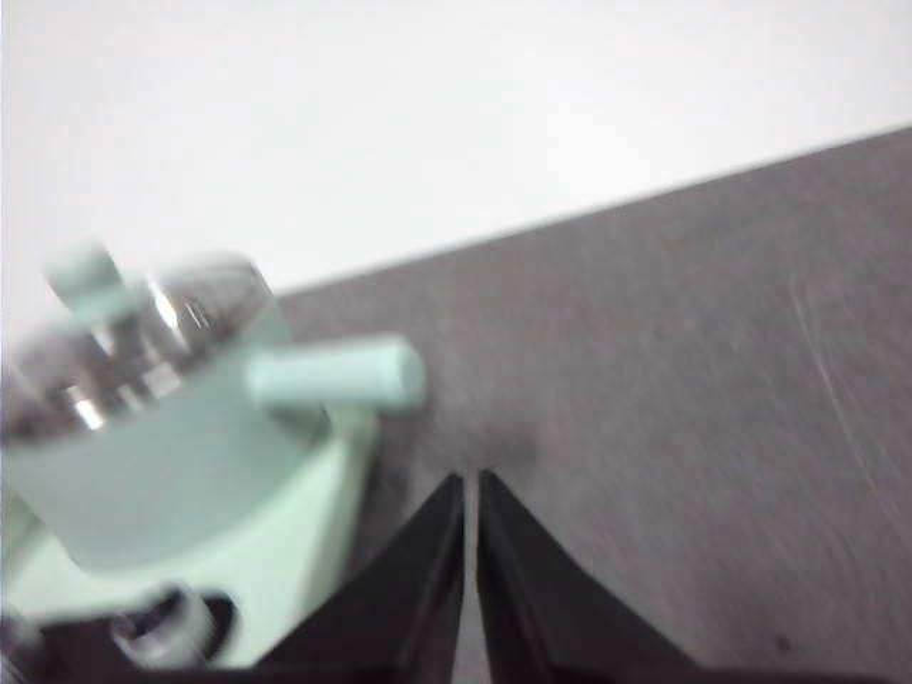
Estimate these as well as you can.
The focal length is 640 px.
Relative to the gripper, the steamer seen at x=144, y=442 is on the left.
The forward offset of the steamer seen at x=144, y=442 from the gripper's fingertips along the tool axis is 14.7 cm.
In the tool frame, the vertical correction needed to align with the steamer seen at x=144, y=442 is 7.4 cm down.
